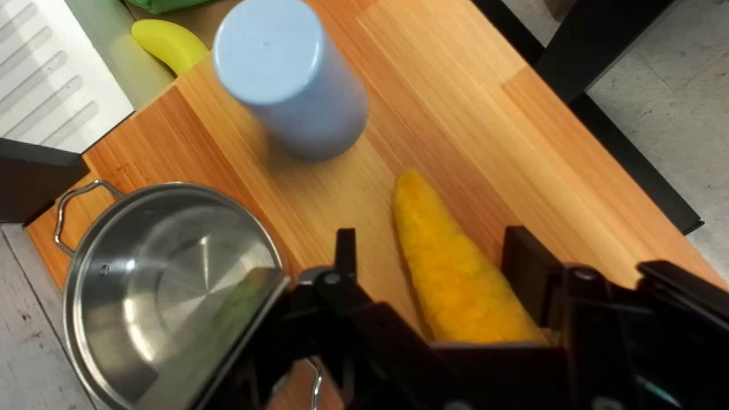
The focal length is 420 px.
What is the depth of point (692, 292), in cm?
10.6
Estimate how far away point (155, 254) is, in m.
0.195
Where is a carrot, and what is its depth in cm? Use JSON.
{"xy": [455, 273], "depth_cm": 15.8}
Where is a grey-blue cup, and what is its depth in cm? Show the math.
Location: (308, 90)
Endpoints: (252, 113), (332, 40)
Size in pixels = √((332 − 252)² + (113 − 40)²) = 108 px
True size ≈ 3.8 cm
Distance from the camera = focal length × true size ÷ size in pixels = 420 × 3.8 ÷ 108 = 14.8 cm
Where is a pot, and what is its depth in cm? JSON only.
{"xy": [108, 307], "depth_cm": 18.1}
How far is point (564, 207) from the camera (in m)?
0.188
